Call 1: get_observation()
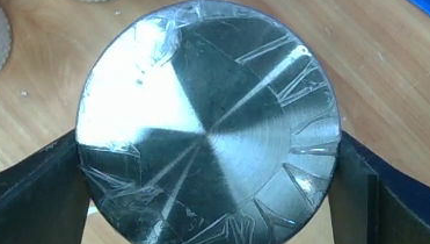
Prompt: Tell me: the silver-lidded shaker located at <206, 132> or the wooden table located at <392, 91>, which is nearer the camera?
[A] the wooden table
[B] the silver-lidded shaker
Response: [B] the silver-lidded shaker

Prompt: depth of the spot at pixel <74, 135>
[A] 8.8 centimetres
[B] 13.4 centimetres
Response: [B] 13.4 centimetres

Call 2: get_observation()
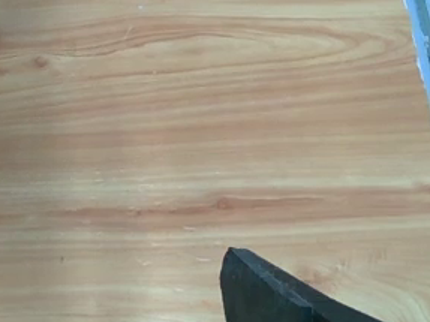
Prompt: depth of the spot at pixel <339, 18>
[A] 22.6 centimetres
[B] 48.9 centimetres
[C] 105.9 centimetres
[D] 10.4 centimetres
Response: [B] 48.9 centimetres

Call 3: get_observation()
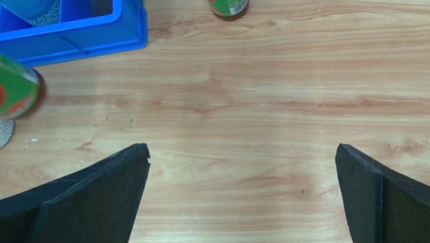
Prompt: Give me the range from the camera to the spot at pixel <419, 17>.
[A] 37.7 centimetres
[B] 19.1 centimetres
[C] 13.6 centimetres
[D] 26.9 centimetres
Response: [A] 37.7 centimetres

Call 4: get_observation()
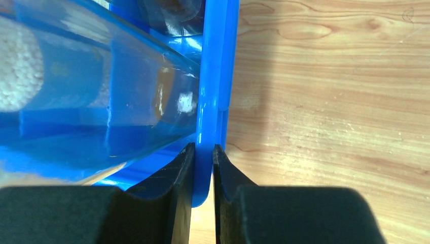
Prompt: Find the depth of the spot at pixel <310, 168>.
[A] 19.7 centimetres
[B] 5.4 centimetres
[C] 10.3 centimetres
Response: [A] 19.7 centimetres

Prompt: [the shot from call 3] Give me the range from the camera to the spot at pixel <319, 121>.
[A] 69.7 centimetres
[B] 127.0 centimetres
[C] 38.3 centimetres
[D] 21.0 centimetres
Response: [C] 38.3 centimetres

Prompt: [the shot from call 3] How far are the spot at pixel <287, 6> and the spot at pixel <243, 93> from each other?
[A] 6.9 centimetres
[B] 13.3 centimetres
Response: [B] 13.3 centimetres

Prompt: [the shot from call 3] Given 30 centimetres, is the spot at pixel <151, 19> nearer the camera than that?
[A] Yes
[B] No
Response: [B] No

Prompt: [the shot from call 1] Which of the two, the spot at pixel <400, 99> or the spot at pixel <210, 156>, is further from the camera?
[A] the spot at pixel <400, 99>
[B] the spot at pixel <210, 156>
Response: [A] the spot at pixel <400, 99>

